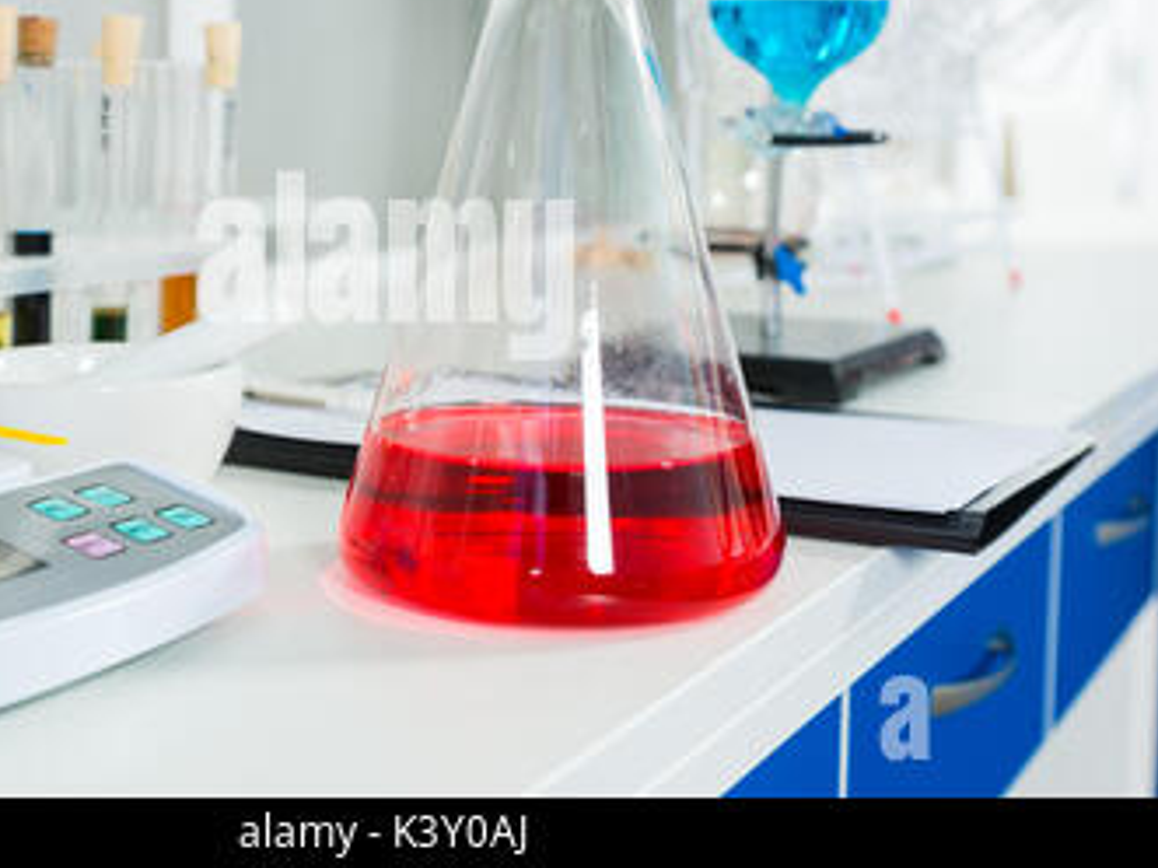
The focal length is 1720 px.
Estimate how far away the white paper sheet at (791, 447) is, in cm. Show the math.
Edges: (235, 431), (1055, 468)
True size: about 36.5 cm
Size in pixels = sqrt((1055 - 235)^2 + (468 - 431)^2) = 821 px
Distance from the camera = focal length * true size / size in pixels = 1720 * 36.5 / 821 = 76.5 cm
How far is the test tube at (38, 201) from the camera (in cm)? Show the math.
Edges: (38, 15), (30, 346)
True size: about 16.2 cm
Size in pixels = sqrt((38 - 30)^2 + (346 - 15)^2) = 331 px
Distance from the camera = focal length * true size / size in pixels = 1720 * 16.2 / 331 = 84.2 cm
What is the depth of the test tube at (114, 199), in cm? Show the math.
Edges: (122, 15), (110, 342)
True size: about 16.4 cm
Size in pixels = sqrt((122 - 110)^2 + (342 - 15)^2) = 327 px
Distance from the camera = focal length * true size / size in pixels = 1720 * 16.4 / 327 = 86.3 cm
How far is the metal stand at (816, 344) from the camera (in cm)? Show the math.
Edges: (836, 127), (836, 409)
True size: about 17.2 cm
Size in pixels = 409 - 127 = 282 px
Distance from the camera = focal length * true size / size in pixels = 1720 * 17.2 / 282 = 104.9 cm
